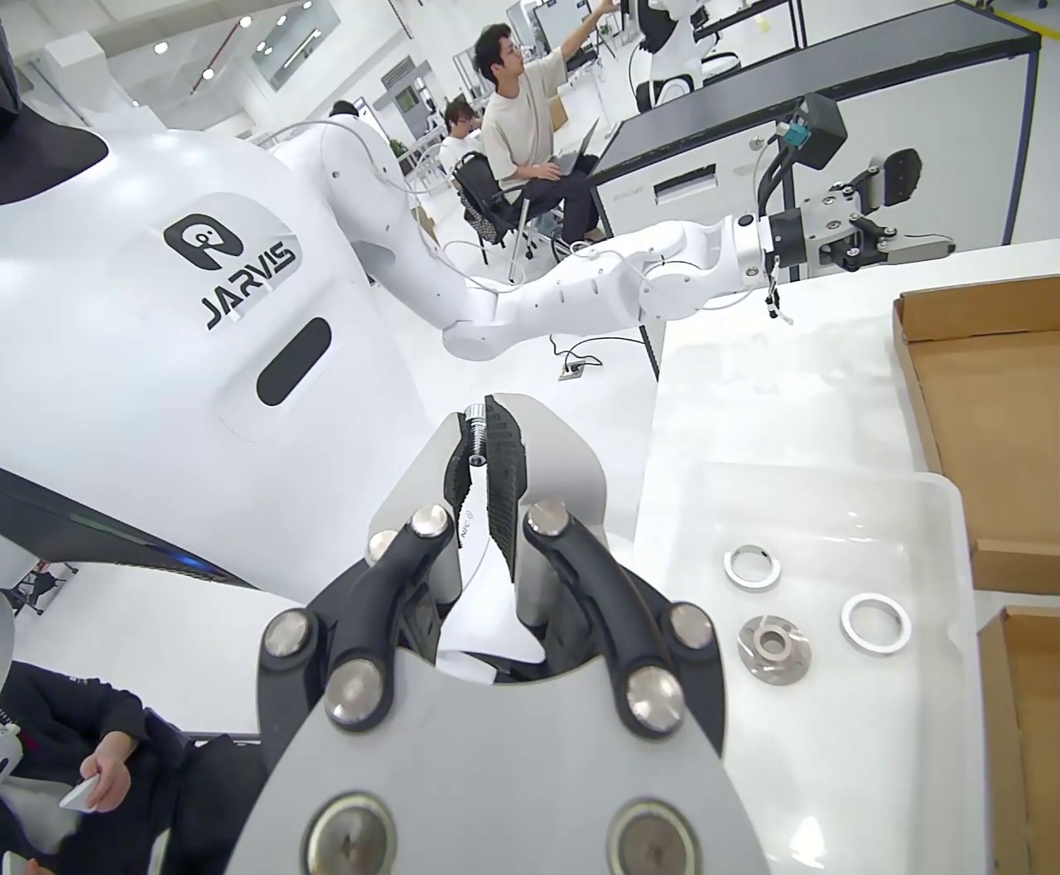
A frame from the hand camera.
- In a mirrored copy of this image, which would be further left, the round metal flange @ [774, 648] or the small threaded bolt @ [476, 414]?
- the round metal flange
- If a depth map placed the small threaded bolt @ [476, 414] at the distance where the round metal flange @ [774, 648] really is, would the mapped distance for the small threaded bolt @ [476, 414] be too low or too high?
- too high
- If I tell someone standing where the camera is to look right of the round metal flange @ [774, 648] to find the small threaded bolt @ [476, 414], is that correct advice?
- no
